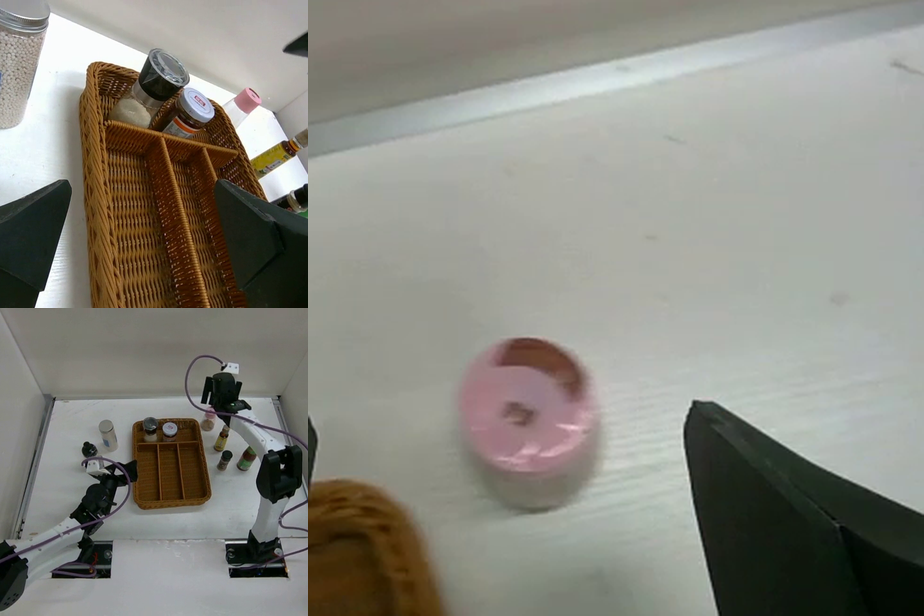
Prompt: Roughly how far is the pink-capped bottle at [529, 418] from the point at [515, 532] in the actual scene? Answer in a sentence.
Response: The segment joining the pink-capped bottle at [529, 418] and the point at [515, 532] has a length of 11.1 cm.

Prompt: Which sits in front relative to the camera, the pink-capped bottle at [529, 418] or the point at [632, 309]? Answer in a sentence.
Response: In the comparison between the pink-capped bottle at [529, 418] and the point at [632, 309], the closer to the camera is the pink-capped bottle at [529, 418].

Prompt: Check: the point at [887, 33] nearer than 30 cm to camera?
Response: nope

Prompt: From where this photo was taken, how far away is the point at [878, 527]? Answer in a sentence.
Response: The point at [878, 527] appears at a camera distance of 8.7 cm.

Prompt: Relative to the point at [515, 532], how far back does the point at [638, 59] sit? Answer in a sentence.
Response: Subtracting the depth of the point at [515, 532] from that of the point at [638, 59] gives 8.4 cm.

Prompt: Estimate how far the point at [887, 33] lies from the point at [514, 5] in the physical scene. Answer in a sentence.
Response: distance from the point at [514, 5] to the point at [887, 33] is roughly 21.4 cm

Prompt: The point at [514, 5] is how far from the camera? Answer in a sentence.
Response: From the viewpoint of this photo, the point at [514, 5] is 36.3 cm away.

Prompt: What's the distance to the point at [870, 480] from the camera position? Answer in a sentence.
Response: The distance from the camera to the point at [870, 480] is 35.7 cm.

